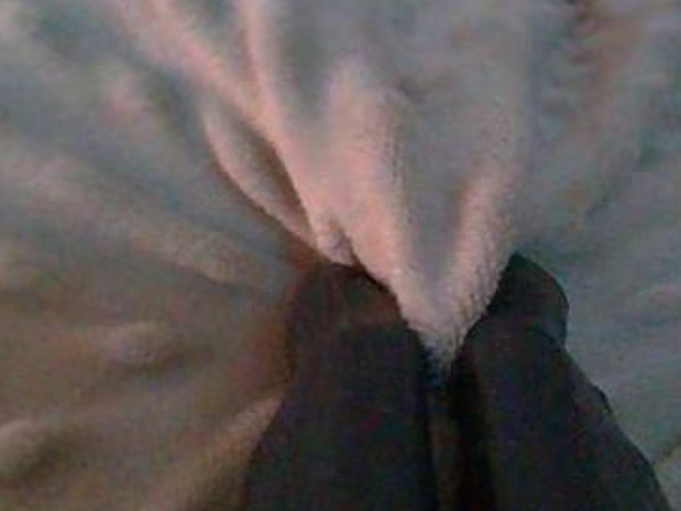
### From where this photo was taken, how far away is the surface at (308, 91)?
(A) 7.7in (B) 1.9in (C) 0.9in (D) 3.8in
(D)

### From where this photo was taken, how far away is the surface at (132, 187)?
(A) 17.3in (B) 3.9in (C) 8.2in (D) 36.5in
(B)

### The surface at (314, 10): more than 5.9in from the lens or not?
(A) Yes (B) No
(B)

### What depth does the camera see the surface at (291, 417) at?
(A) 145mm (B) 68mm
(B)

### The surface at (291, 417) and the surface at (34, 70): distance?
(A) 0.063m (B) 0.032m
(A)

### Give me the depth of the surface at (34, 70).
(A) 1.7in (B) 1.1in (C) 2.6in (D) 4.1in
(D)

